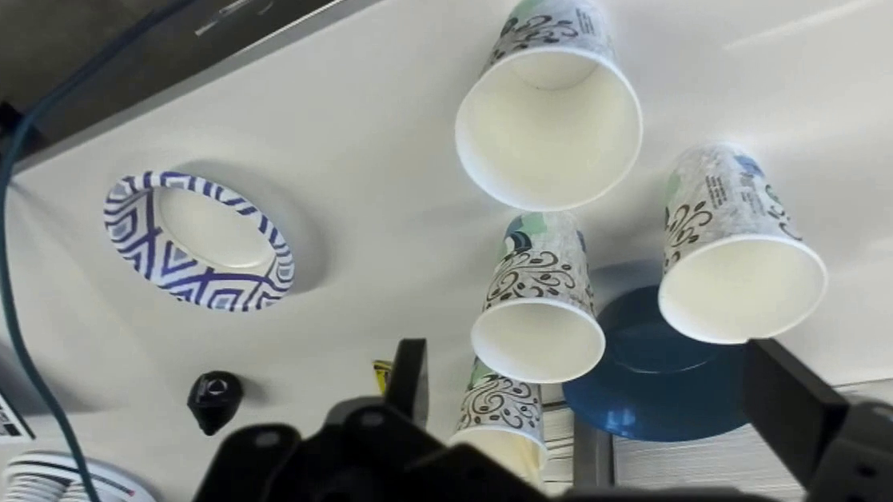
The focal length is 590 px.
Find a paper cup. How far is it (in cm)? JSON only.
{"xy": [742, 288], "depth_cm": 35.9}
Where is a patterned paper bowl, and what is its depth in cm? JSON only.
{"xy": [195, 236], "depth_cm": 53.5}
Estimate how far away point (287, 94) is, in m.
0.42
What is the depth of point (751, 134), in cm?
39.7
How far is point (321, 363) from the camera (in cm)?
66.8
